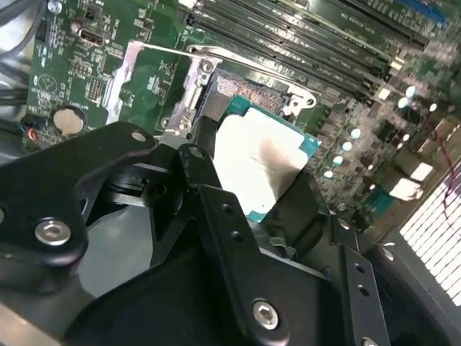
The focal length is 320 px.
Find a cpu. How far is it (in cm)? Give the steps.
Location: (261, 164)
Edges: (217, 130), (290, 184)
Apparent span = √((290 - 217)² + (184 - 130)²) = 91 px
Real span ≈ 4.2 cm
Distance from the camera = focal length × real span / apparent span = 320 × 4.2 / 91 = 14.8 cm
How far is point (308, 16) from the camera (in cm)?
21.2
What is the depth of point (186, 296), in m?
0.066
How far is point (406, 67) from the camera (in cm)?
23.8
